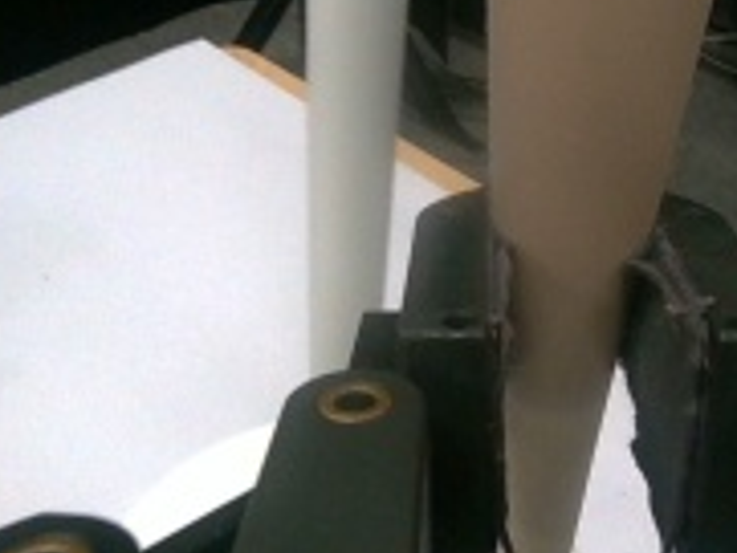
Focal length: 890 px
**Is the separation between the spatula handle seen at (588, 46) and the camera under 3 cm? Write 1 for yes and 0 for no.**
0

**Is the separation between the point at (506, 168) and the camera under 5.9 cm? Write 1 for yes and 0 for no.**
0

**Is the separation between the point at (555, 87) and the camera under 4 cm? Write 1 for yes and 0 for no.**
0

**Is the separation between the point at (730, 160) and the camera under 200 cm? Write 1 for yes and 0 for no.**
1

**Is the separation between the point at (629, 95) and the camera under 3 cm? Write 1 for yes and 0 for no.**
0

